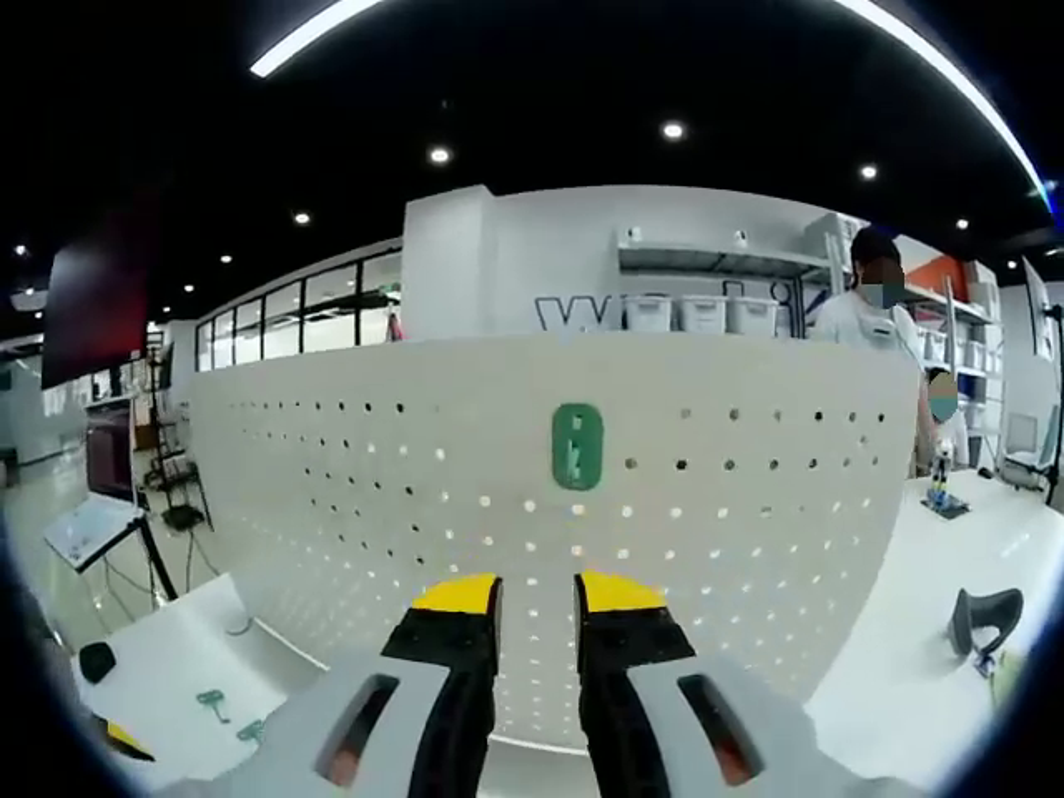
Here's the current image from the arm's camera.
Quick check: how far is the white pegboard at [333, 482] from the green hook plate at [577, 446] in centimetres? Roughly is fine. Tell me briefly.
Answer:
They're about 18 cm apart.
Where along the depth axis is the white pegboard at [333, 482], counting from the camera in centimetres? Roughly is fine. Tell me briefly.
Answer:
22 cm.
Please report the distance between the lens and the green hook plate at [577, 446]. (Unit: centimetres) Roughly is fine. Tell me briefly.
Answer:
Depth: 17 cm.
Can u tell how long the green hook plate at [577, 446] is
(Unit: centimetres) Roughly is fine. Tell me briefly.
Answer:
Around 5 cm, longest side.
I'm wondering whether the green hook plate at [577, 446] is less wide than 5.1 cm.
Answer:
yes
